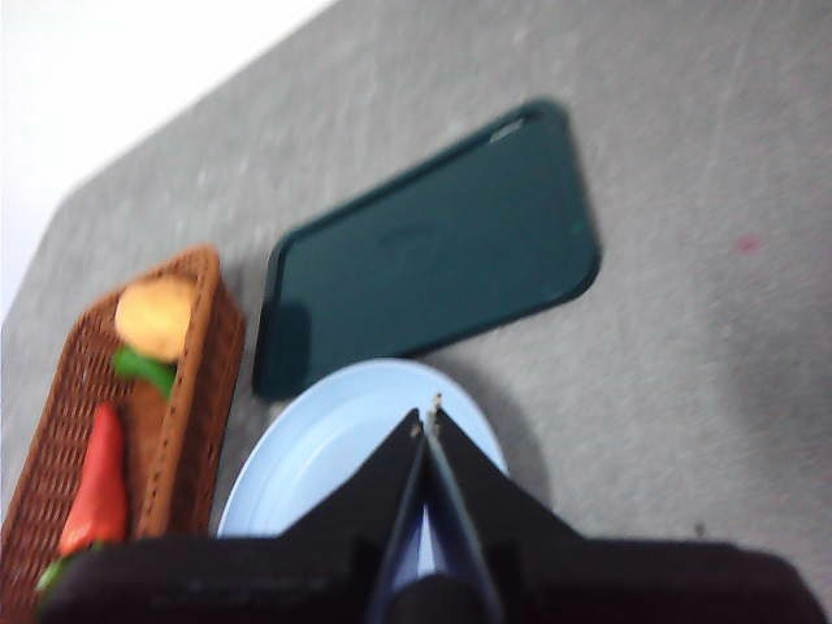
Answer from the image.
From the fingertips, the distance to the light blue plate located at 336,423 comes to 25.6 centimeters.
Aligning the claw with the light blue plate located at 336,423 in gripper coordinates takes 5.7 centimeters left and 12.8 centimeters down.
